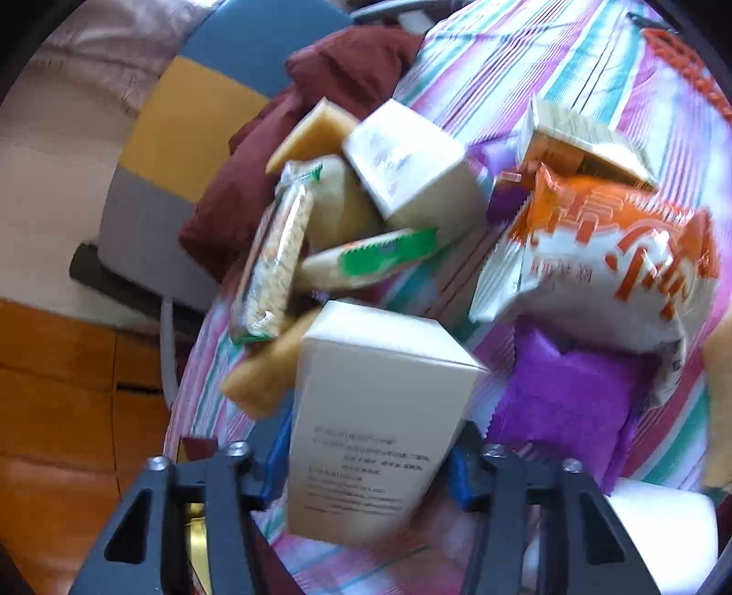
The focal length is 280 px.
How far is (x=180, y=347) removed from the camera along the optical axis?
1288 mm

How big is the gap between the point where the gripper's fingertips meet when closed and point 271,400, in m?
0.050

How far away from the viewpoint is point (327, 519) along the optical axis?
0.288 ft

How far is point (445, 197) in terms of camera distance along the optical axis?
13.2 cm

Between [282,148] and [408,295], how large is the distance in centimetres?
14.8

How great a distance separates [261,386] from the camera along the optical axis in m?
0.134

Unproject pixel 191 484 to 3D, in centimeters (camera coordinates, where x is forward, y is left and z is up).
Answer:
(6.0, 5.1, -4.8)

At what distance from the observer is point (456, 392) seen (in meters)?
0.075

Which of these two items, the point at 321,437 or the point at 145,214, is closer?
the point at 321,437

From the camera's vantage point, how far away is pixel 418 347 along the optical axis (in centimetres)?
8.1

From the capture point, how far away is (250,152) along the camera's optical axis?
0.231m

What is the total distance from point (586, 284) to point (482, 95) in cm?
20.0

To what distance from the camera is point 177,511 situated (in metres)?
0.054

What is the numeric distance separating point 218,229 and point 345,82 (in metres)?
0.202

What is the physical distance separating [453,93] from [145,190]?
0.874m

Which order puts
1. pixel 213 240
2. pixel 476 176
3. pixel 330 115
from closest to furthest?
pixel 476 176
pixel 330 115
pixel 213 240

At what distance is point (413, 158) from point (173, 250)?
3.016ft

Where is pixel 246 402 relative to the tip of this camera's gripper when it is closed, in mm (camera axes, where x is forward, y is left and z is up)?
(8, 64, -7)

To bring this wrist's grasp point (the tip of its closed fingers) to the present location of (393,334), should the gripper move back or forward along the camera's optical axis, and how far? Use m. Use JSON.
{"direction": "back", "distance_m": 0.038}

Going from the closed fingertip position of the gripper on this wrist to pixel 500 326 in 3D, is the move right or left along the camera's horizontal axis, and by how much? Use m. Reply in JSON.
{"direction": "right", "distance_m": 0.069}

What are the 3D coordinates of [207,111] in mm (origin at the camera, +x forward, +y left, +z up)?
(522, 434, 575)

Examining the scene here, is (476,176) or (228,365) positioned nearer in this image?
(476,176)

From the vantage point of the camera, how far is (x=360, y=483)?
8.3 cm

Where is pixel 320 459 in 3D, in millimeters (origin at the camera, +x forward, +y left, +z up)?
(82, 14, -45)

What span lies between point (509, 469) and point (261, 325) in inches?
4.81

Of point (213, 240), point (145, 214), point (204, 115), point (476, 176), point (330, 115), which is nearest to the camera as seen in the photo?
point (476, 176)
